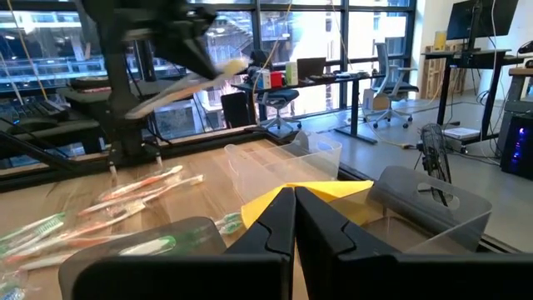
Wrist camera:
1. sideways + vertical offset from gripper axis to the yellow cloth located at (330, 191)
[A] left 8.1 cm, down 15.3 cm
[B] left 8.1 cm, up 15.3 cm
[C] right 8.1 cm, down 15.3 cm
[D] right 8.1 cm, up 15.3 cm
[C]
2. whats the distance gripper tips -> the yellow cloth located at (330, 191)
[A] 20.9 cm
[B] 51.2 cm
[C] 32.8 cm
[C]
